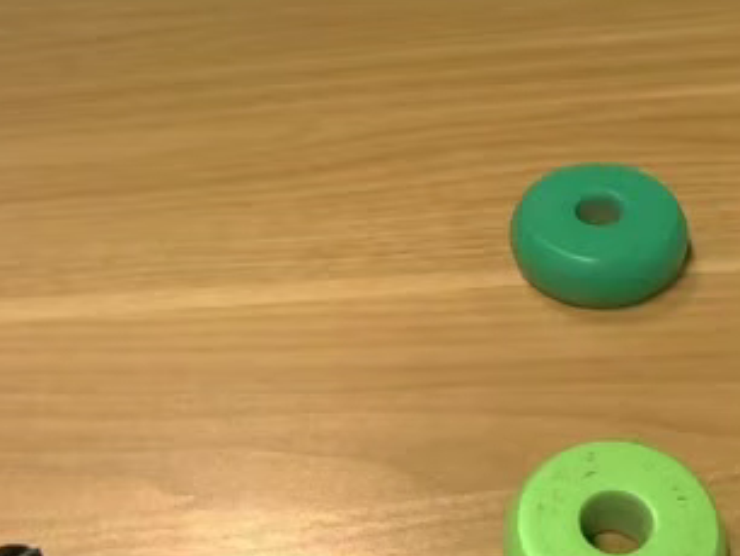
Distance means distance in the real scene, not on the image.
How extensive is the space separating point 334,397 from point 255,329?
0.04 metres

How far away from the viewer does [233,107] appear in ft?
1.35

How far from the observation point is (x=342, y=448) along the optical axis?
0.27m

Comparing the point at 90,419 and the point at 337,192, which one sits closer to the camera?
the point at 90,419

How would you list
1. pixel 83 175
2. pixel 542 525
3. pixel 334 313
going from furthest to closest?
pixel 83 175, pixel 334 313, pixel 542 525

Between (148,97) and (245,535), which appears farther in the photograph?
(148,97)

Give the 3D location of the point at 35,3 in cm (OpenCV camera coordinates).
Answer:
(-17.0, -14.1, 50.8)

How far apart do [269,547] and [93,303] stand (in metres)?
0.12

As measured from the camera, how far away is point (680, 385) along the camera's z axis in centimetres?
26.9

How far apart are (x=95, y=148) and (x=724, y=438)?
272mm

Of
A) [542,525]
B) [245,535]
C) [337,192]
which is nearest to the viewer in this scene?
[542,525]

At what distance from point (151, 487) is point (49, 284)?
102mm

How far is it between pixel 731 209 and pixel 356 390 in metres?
0.15

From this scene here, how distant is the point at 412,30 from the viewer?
0.45 metres

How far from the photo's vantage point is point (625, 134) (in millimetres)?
365

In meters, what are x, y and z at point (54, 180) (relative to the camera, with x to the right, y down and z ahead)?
(-0.121, -0.038, 0.386)

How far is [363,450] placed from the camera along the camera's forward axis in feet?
0.88

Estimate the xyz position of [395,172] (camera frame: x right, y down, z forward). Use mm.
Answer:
(10, -40, 363)

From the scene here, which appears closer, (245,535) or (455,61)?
(245,535)

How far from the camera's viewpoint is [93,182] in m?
0.38

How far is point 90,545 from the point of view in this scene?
0.842 ft

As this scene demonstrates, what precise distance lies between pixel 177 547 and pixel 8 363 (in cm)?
9.6

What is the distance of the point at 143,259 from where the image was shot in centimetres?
34.1
